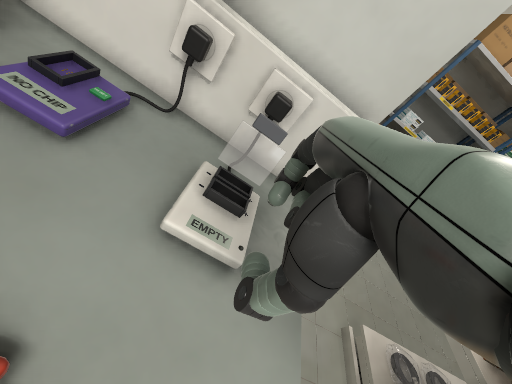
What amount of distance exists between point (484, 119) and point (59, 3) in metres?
3.583

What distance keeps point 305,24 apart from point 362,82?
143 millimetres

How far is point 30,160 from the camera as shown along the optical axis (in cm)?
23.9

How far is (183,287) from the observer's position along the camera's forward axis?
0.814ft

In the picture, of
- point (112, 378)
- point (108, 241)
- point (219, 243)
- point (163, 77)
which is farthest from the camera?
point (163, 77)

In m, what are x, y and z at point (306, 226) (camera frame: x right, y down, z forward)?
(0.021, 0.015, 0.097)

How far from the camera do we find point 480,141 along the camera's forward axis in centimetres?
263.6

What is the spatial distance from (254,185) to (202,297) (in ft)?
0.770

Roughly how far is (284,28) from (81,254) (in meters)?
0.438

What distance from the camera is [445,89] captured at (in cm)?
242.1

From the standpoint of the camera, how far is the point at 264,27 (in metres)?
0.397

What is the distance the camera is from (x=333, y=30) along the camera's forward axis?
383 mm

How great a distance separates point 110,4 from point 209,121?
229mm

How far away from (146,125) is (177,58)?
131 millimetres

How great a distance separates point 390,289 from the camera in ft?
7.160

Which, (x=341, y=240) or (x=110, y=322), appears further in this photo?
(x=110, y=322)

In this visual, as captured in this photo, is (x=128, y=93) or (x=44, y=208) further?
(x=128, y=93)

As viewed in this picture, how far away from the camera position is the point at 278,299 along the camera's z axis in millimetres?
119

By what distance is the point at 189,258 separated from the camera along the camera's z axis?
0.894 feet

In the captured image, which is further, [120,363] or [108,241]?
[108,241]

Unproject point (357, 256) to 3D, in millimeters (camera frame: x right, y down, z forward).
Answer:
(40, 25, 90)

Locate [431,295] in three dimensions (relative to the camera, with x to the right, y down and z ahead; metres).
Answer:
(0.047, 0.027, 0.061)

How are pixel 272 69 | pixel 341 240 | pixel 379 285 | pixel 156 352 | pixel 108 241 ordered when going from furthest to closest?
pixel 379 285
pixel 272 69
pixel 108 241
pixel 156 352
pixel 341 240
